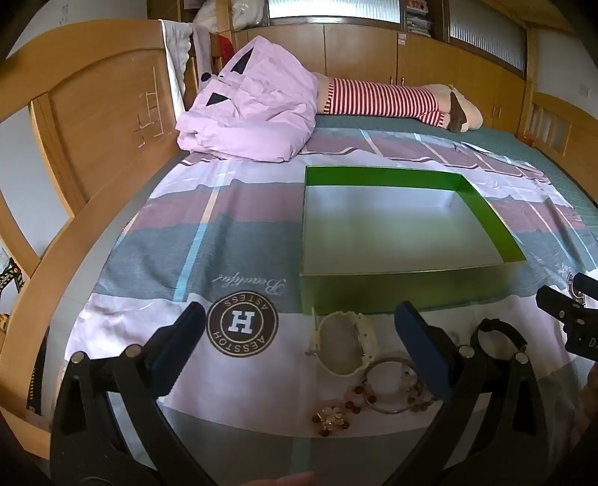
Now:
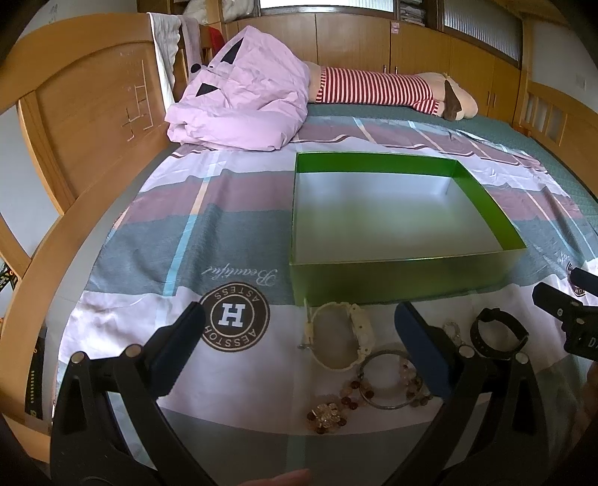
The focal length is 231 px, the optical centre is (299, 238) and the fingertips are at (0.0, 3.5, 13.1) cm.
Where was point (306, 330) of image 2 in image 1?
[313, 338]
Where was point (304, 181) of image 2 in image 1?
[313, 194]
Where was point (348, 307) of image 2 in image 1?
[353, 316]
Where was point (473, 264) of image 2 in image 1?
[475, 275]
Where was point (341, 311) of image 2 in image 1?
[347, 320]
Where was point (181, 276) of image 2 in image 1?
[192, 283]
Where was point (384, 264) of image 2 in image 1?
[389, 276]
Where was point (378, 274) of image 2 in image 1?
[383, 285]
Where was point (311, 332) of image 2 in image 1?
[318, 339]
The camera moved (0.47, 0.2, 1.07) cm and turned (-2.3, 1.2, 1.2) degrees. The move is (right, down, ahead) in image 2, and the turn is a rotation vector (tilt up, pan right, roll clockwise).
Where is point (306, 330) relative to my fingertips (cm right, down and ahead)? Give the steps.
Match in image 1: (313, 338)
Lens distortion: small
Corrected for the turn = (313, 338) rotated by (2.3, -1.2, -1.2) degrees = (310, 327)
Shift in x = 310 − 306 = 4 px, too small to triangulate
Estimated depth ≈ 19.8 cm
Right of the camera ≈ 0.7 cm
Down from the camera ≈ 8.5 cm
From the fingertips = (right, down, depth) − fingertips = (0.7, 8.5, 19.8) − (0.0, 3.5, 13.1) = (0.7, 5.0, 6.7) cm
Is that point where the fingertips would close? no
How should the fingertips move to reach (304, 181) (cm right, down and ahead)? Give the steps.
Match in image 1: (313, 194)
Lens distortion: small
Corrected for the turn = (313, 194) rotated by (2.3, -1.2, -1.2) degrees = (307, 184)
Shift in x = 307 − 304 = 3 px, too small to triangulate
Estimated depth ≈ 35.2 cm
Right of the camera = (x − centre x) × depth / focal length = (304 − 299) × 35.2 / 231 = 0.8 cm
Down from the camera = (y − centre y) × depth / focal length = (181 − 238) × 35.2 / 231 = -8.7 cm
From the fingertips = (right, down, depth) − fingertips = (0.8, -8.7, 35.2) − (0.0, 3.5, 13.1) = (0.8, -12.2, 22.1) cm
Is that point where the fingertips would close? no
